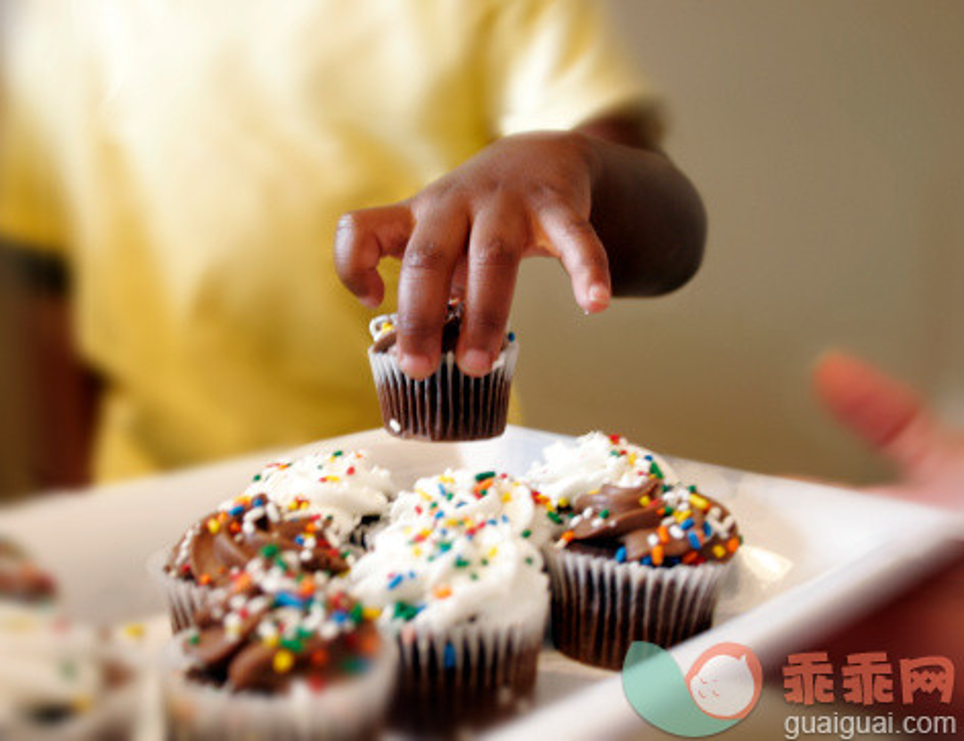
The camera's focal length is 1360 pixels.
Give me the width of the cupcake held in hand @ x=442, y=388, please.
A) 2 cm
B) 4 cm
B
How far away does the white frosting @ x=450, y=574 sit from the point where this was shot?
A) 60 cm
B) 205 cm
C) 32 cm
D) 111 cm
C
What's the distance to the cupcake held in hand @ x=442, y=388 from the camera position?
A) 100 cm
B) 41 cm
C) 156 cm
D) 64 cm
B
how wide would u say the chocolate cupcake @ x=456, y=617 is
A) 8 cm
B) 5 cm
C) 11 cm
D) 16 cm
B
I'm curious how long the white frosting @ x=450, y=574 is.
A) 3 cm
B) 5 cm
B
